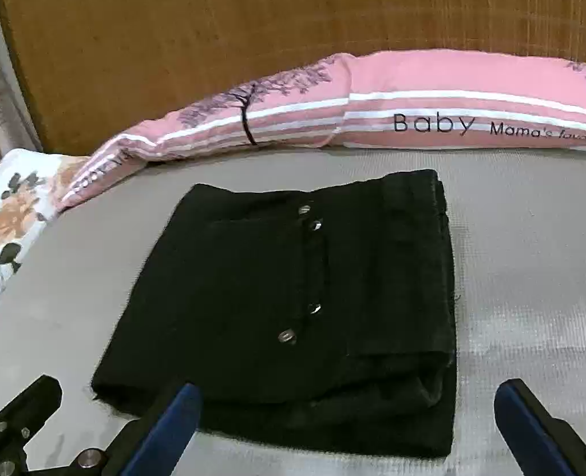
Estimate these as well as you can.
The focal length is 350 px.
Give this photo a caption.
A folded black garment lies on a pale surface in front of a long pink striped cushion.

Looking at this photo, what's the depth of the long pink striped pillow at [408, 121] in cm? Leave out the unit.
38.7

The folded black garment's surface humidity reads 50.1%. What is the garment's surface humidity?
The garment's surface humidity is 50.1%.

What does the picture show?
A folded dark garment with metal snaps or buttons sits on a light grey surface, with a pink striped cushion and a brown panel behind it and parts of a gripper at the lower edge.

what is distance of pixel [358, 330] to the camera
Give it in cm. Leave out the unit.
19.7

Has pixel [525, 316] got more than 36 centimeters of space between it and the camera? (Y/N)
N

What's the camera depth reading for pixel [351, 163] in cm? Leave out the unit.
41.7

